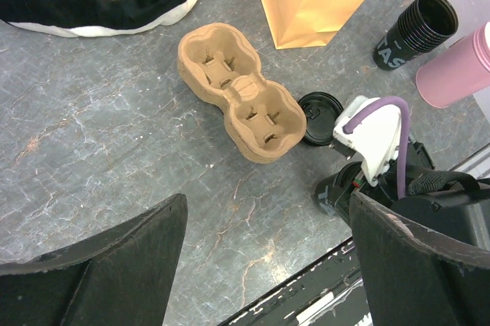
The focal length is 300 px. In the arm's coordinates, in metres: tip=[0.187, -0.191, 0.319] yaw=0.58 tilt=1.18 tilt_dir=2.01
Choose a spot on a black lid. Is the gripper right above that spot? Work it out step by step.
Black lid: pixel (321, 106)
Spot straight below the gripper: (204, 230)
Error right in the picture ≈ 0.186 m
Error up in the picture ≈ 0.209 m
Picture right, in the arm's axes = (cos(yaw), sin(yaw)) = (cos(0.58), sin(0.58)) = (0.836, 0.548)
Picture up, in the arm's axes = (-sin(yaw), cos(yaw)) = (-0.548, 0.836)
Move = error right × picture right + error up × picture up = 0.186 × (0.836, 0.548) + 0.209 × (-0.548, 0.836) = (0.041, 0.277) m
Target = tip + move = (0.187, -0.191) + (0.041, 0.277) = (0.228, 0.086) m
Distance to move = √(0.041² + 0.277²) = 0.280 m
Lined up (within 0.02 m)? 0.280 ≥ 0.02, so no
